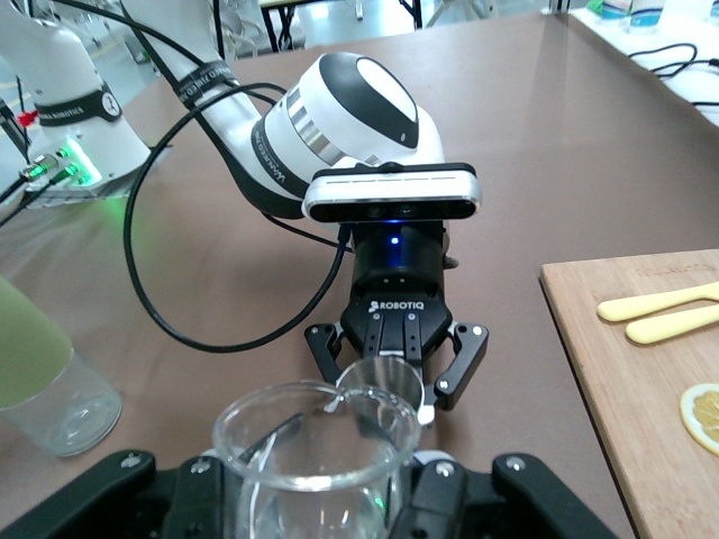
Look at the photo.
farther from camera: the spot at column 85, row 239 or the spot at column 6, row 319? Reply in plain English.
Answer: The spot at column 85, row 239 lies farther out.
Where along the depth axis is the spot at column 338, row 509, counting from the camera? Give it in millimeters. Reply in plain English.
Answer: The depth is 127 mm.
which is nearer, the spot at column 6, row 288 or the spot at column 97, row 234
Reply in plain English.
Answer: I'd say the spot at column 6, row 288.
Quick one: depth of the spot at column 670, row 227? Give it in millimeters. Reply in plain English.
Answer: 486 mm, roughly.
